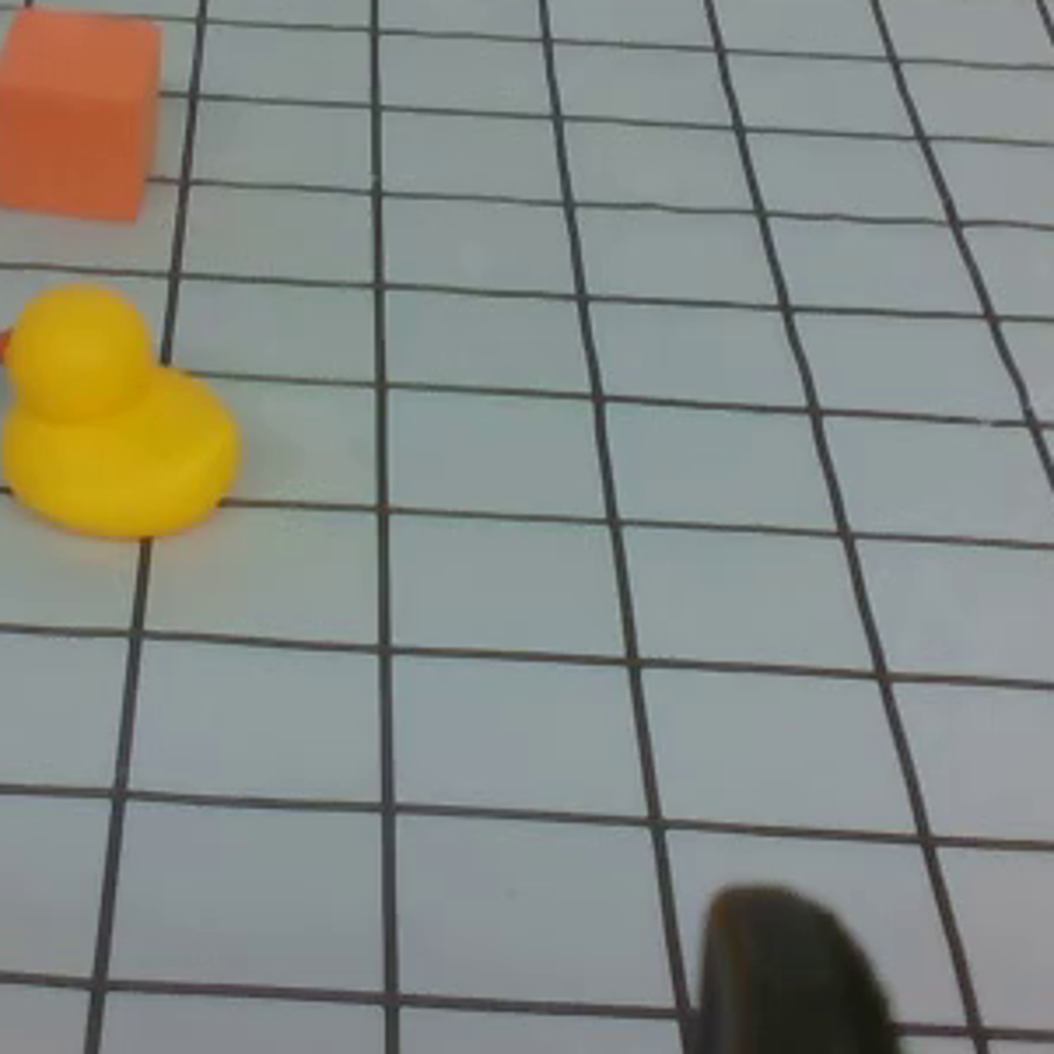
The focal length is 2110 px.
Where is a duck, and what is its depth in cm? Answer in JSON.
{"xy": [120, 449], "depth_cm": 43.6}
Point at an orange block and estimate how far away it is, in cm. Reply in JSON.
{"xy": [75, 75], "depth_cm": 52.1}
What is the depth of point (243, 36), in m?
0.61
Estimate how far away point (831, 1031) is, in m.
0.09
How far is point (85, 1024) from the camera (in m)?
0.35
